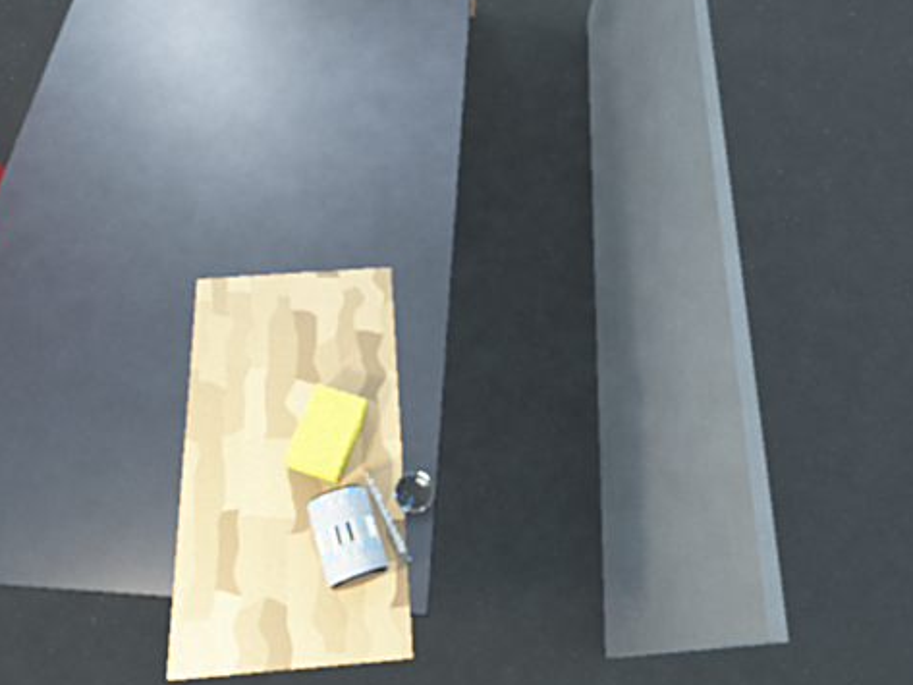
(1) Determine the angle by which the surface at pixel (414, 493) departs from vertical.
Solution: 90°.
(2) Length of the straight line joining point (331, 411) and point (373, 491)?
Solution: 118 millimeters.
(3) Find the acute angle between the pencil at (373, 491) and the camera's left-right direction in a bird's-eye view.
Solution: 62°.
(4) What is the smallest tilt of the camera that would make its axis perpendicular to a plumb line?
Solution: 66°.
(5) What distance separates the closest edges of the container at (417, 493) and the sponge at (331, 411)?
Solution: 74 millimeters.
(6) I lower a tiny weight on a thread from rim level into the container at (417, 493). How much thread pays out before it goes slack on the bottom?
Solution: 19 millimeters.
